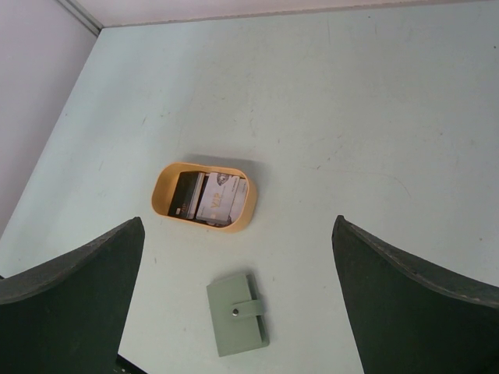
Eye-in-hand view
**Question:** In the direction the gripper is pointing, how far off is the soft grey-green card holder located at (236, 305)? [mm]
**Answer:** 92 mm

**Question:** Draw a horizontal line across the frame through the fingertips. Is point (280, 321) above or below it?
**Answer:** below

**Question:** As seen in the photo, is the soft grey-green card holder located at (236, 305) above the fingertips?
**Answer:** no

